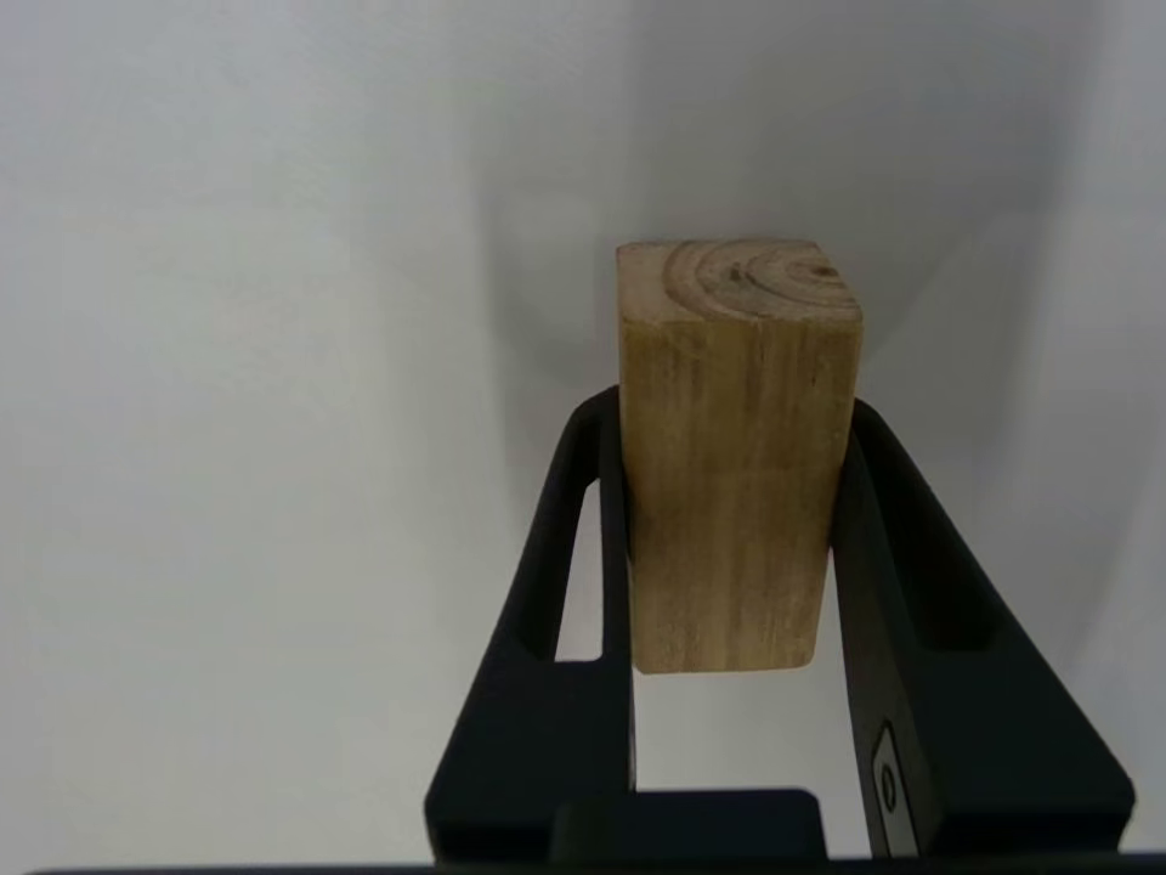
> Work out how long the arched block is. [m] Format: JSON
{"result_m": 0.064}
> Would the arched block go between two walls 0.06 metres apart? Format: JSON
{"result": true}
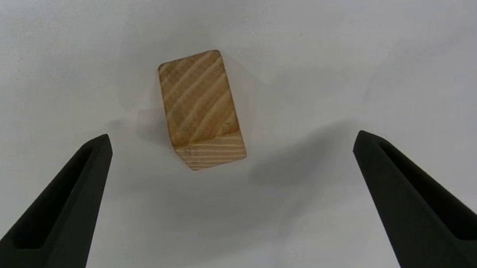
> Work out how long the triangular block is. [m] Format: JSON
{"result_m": 0.045}
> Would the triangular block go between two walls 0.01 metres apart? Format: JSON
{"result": false}
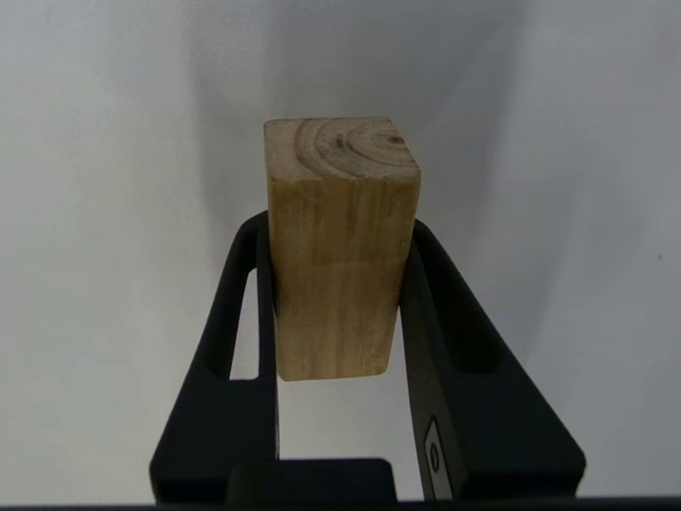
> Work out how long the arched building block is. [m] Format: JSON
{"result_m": 0.063}
